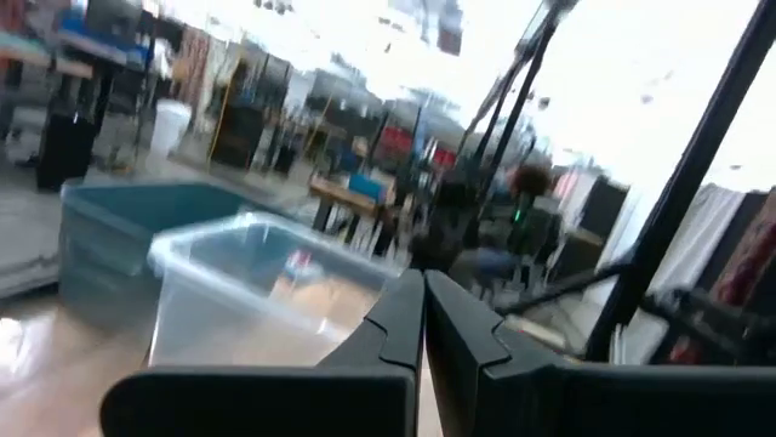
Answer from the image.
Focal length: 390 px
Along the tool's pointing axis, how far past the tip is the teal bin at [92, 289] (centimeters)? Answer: 23.0
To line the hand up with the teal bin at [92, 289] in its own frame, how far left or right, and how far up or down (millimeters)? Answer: 296 left; 133 down
